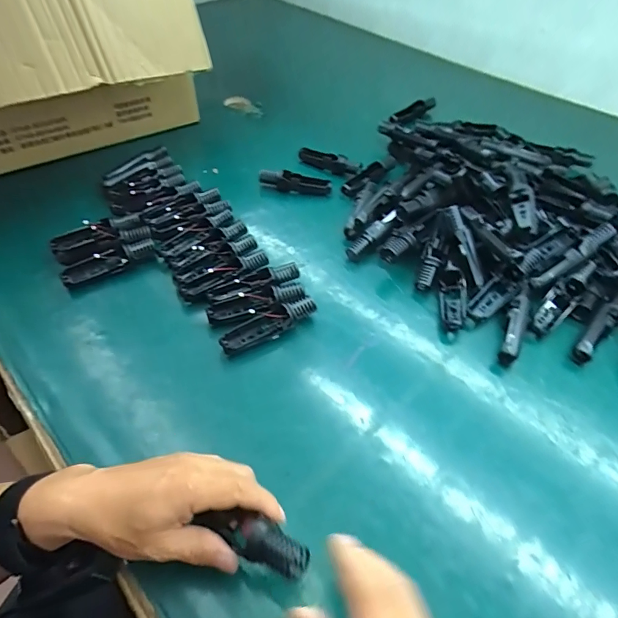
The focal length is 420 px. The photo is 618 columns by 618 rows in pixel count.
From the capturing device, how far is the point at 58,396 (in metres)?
0.47

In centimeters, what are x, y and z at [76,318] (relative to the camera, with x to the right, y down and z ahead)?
(-30.0, 1.2, 54.2)

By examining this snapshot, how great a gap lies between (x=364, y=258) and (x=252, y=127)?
0.63 metres

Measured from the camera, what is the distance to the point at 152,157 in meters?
0.71

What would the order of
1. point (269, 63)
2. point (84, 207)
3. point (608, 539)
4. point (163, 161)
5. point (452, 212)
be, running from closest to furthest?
point (608, 539) → point (452, 212) → point (84, 207) → point (163, 161) → point (269, 63)

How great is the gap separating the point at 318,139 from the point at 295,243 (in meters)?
0.71

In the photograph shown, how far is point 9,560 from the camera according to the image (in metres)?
0.31

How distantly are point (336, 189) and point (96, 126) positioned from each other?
447 millimetres

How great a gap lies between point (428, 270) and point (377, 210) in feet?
0.43

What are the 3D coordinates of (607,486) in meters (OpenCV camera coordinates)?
(0.284, 0.169, 0.399)

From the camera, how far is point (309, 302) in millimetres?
512

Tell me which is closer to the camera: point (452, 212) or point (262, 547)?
point (262, 547)

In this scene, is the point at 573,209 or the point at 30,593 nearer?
the point at 30,593

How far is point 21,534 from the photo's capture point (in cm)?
30.1

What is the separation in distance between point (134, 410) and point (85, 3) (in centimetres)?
58.2

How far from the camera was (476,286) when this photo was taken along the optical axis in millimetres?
537

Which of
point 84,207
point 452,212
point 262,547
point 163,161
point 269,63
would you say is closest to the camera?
point 262,547

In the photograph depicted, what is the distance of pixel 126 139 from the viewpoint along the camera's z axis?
0.82m

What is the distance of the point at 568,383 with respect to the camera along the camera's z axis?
475 millimetres

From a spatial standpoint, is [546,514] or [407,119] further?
[407,119]

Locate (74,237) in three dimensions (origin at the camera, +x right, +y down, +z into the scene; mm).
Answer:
(-333, -102, 595)

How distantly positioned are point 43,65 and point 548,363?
789 mm

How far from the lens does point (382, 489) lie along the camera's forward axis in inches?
15.40
